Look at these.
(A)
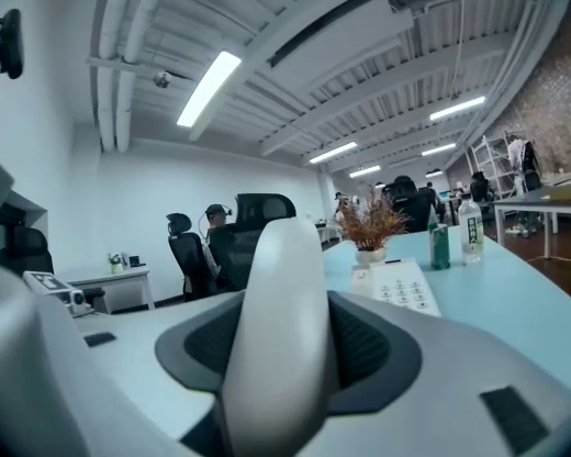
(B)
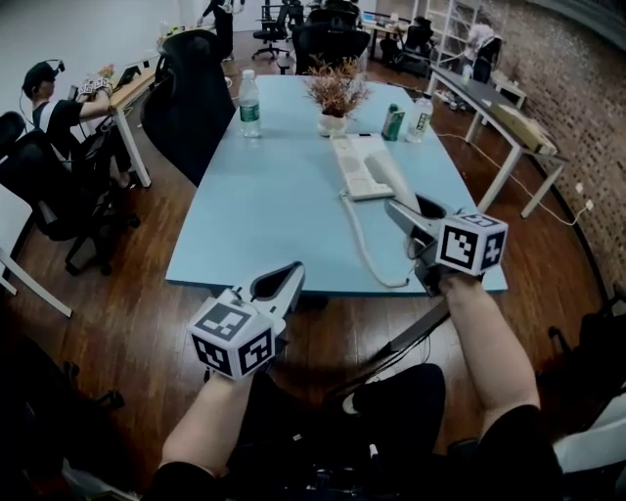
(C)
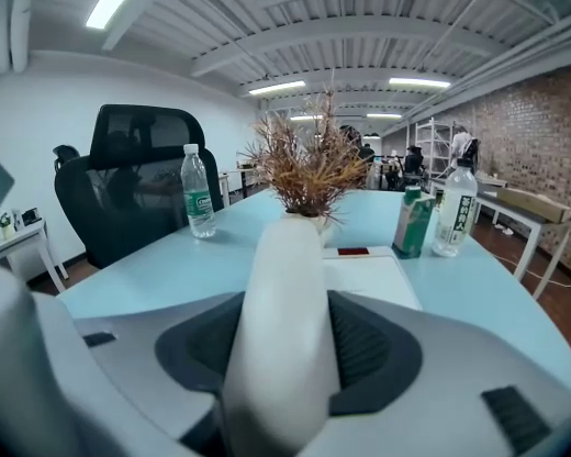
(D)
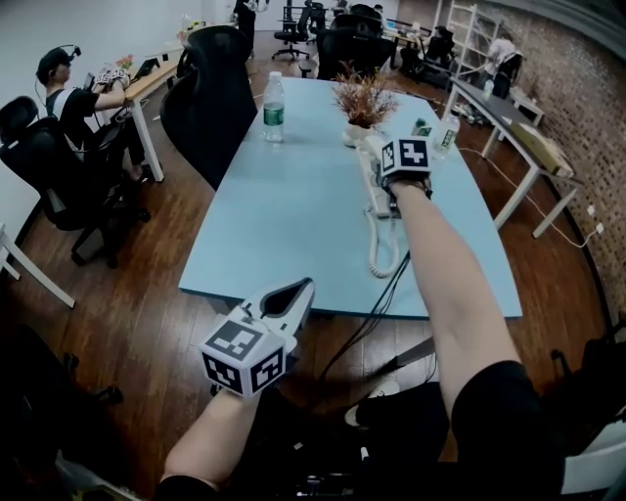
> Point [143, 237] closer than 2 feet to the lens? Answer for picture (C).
yep
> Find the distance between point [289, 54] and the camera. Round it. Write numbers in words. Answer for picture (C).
six feet
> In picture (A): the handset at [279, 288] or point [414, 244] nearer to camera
the handset at [279, 288]
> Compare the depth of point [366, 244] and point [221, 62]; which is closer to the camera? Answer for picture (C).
point [366, 244]
